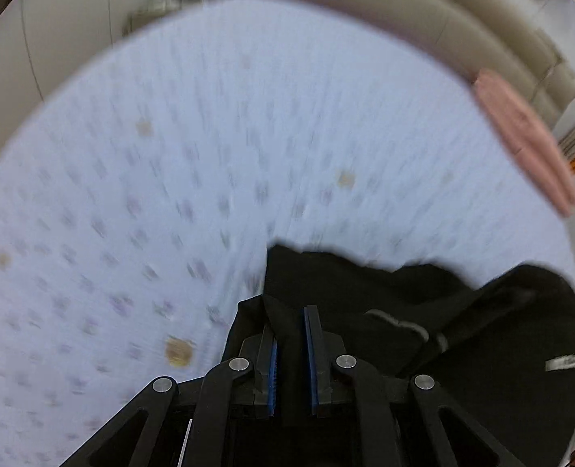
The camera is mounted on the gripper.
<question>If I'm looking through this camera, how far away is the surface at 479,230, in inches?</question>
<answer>9.9 in</answer>
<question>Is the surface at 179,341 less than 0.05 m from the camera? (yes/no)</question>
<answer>no</answer>
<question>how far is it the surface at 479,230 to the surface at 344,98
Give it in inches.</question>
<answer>9.5 in</answer>
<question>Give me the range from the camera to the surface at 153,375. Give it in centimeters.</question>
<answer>11.4 cm</answer>
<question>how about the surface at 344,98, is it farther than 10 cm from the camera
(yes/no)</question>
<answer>yes</answer>
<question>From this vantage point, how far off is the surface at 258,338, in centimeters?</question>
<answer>9.7 cm</answer>
